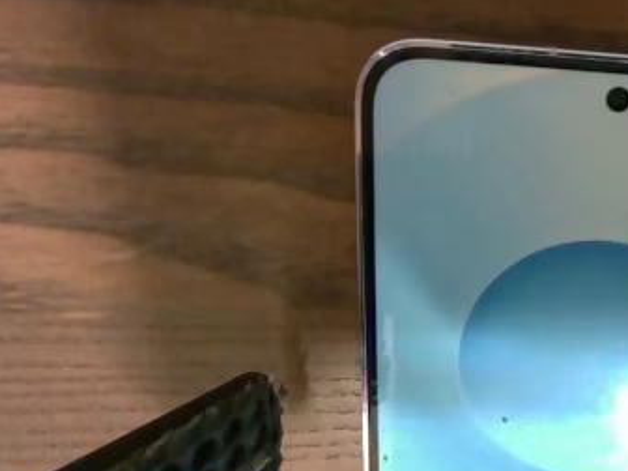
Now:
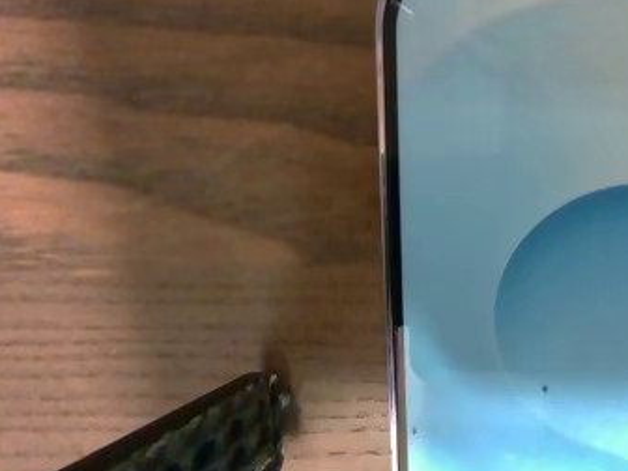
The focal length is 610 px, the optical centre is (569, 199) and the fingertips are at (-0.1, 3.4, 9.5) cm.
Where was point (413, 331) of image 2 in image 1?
[387, 370]
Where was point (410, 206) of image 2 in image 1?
[385, 259]
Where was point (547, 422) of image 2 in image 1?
[507, 449]
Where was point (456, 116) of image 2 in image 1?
[427, 182]
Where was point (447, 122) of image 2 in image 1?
[419, 187]
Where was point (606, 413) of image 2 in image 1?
[559, 440]
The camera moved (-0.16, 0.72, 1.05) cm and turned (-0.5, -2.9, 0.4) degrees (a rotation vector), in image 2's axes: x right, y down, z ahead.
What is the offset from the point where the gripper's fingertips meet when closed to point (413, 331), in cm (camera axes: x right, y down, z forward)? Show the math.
Match in image 1: (387, 370)
Lens distortion: small
With the camera's turn undone = (387, 370) rotated by (0.5, 2.9, -0.4) degrees = (422, 363)
Disparity in y = 363 − 331 = 32 px
Pixels from centre = 363 − 199 = 164 px
Depth = (focal length × move down − pixels from centre × move ahead) / disparity = (610 × 0.72 − 164 × 1.05) / 32 = (439.2 − 172.2) / 32 = 267 / 32 = 8.3 cm
Right of the camera = (x − centre x) × depth / focal length = (413 − 569) × 8.3 / 610 = -2.1 cm
Down from the camera = (y − centre y) × depth / focal length = (331 − 199) × 8.3 / 610 = 1.8 cm
Offset = (right, down, depth) − fingertips = (-2.1, 1.8, 8.3) − (-0.1, 3.4, 9.5) = (-2.0, -1.6, -1.2) cm
Between the fingers? no
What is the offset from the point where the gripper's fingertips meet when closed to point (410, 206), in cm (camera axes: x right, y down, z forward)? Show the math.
Match in image 1: (385, 259)
Lens distortion: small
With the camera's turn undone = (385, 259) rotated by (0.5, 2.9, -0.4) degrees = (419, 254)
Disparity in y = 254 − 206 = 48 px
Pixels from centre = 254 − 199 = 55 px
Depth = (focal length × move down − pixels from centre × move ahead) / disparity = (610 × 0.72 − 55 × 1.05) / 48 = (439.2 − 57.75) / 48 = 381.45 / 48 = 7.9 cm
Right of the camera = (x − centre x) × depth / focal length = (410 − 569) × 7.9 / 610 = -2.1 cm
Down from the camera = (y − centre y) × depth / focal length = (206 − 199) × 7.9 / 610 = 0.1 cm
Offset = (right, down, depth) − fingertips = (-2.1, 0.1, 7.9) − (-0.1, 3.4, 9.5) = (-2.0, -3.3, -1.6) cm
Between the fingers? no
